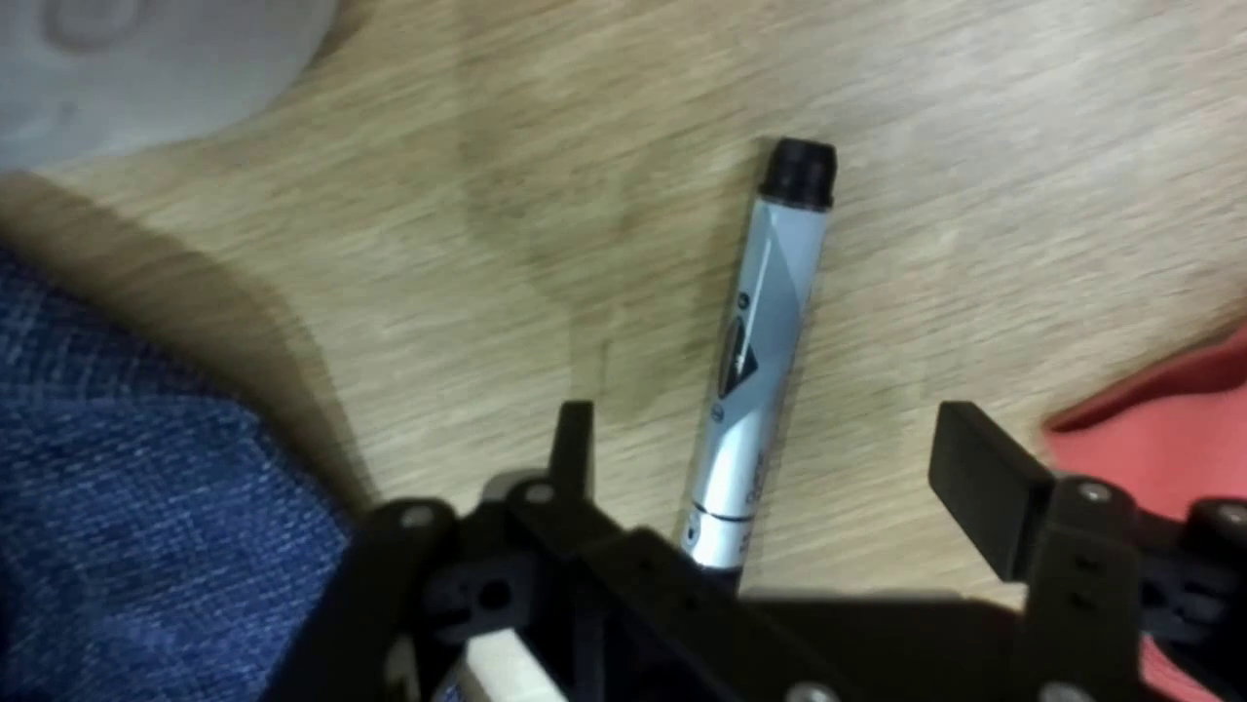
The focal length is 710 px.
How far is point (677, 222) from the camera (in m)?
0.158
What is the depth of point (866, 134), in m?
0.153
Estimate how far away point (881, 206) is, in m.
0.158
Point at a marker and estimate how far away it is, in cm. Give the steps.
Position in the image: (765, 360)
Opposite edges: (725, 353), (791, 368)
Span in the image = sqrt((791 - 725)^2 + (368 - 353)^2) = 68 px
True span: about 1.4 cm
Distance = focal length * true span / span in the image = 710 * 1.4 / 68 = 14.6 cm
